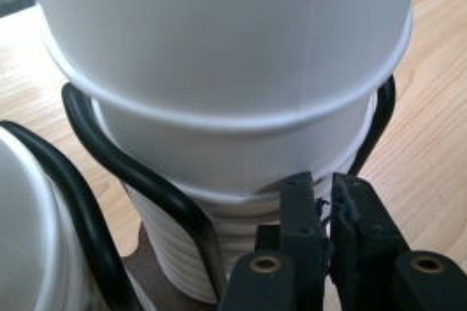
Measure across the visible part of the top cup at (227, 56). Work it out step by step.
Actual size ~ 7.7 cm
Edges: (62, 56), (399, 56)
Size in pixels = 399 - 62 = 337 px
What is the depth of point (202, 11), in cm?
6.3
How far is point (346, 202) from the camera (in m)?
0.09
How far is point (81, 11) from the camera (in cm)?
6.9
